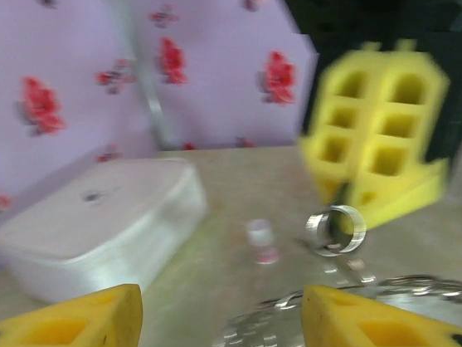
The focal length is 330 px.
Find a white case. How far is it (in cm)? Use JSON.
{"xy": [107, 232], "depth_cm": 38.7}
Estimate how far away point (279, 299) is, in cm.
34.9
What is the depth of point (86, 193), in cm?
50.2
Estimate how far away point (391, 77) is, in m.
0.107
